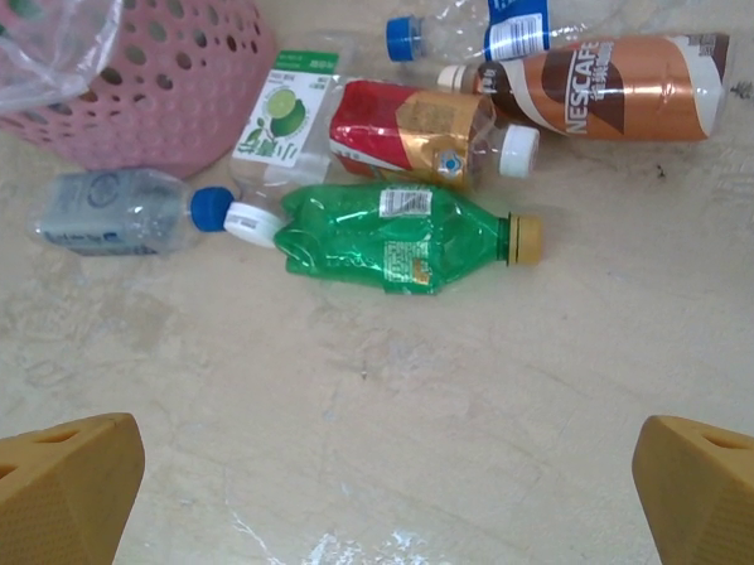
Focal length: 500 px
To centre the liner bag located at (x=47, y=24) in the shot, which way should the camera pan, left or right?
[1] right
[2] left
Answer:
2
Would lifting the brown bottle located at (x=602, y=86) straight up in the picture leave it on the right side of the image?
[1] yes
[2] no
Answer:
1
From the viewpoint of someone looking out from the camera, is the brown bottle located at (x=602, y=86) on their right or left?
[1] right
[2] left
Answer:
1
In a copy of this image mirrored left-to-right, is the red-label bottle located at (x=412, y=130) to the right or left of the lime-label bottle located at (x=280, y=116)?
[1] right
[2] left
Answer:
2
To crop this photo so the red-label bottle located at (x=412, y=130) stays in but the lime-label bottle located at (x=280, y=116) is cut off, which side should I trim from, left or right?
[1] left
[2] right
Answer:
1
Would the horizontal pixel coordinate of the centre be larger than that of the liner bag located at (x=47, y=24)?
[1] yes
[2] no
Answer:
1
